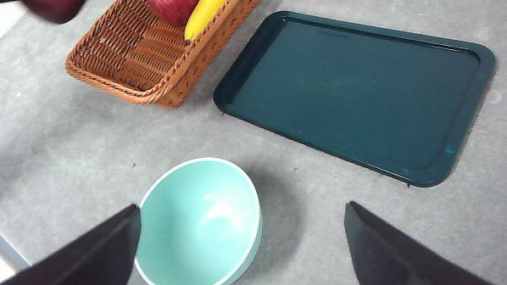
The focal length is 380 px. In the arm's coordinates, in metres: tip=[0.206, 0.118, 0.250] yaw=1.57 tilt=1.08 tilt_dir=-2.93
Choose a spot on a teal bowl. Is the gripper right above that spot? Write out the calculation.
Teal bowl: pixel (200, 235)
Going straight down, the gripper lands: below the picture
Gap right in the picture ≈ -0.130 m
Gap up in the picture ≈ 0.094 m
Picture right, in the arm's axes = (cos(yaw), sin(yaw)) = (cos(1.57), sin(1.57)) = (0.001, 1.000)
Picture up, in the arm's axes = (-sin(yaw), cos(yaw)) = (-1.000, 0.001)
Move = gap right × picture right + gap up × picture up = -0.130 × (0.001, 1.000) + 0.094 × (-1.000, 0.001) = (-0.094, -0.130) m
Goal = tip + move = (0.206, 0.118) + (-0.094, -0.130) = (0.112, -0.012) m
Length of the move = √((-0.094)² + (-0.130)²) = 0.160 m
Lined up (within 0.02 m)? 0.160 ≥ 0.02, so no
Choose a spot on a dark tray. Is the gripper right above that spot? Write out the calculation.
Dark tray: pixel (385, 99)
Going straight down, the gripper lands: below the picture
Gap right in the picture ≈ 0.070 m
Gap up in the picture ≈ 0.205 m
Picture right, in the arm's axes = (cos(yaw), sin(yaw)) = (cos(1.57), sin(1.57)) = (0.001, 1.000)
Picture up, in the arm's axes = (-sin(yaw), cos(yaw)) = (-1.000, 0.001)
Move = gap right × picture right + gap up × picture up = 0.070 × (0.001, 1.000) + 0.205 × (-1.000, 0.001) = (-0.205, 0.070) m
Goal = tip + move = (0.206, 0.118) + (-0.205, 0.070) = (0.001, 0.188) m
Length of the move = √((-0.205)² + 0.070²) = 0.217 m
Lined up (within 0.02 m)? 0.217 ≥ 0.02, so no
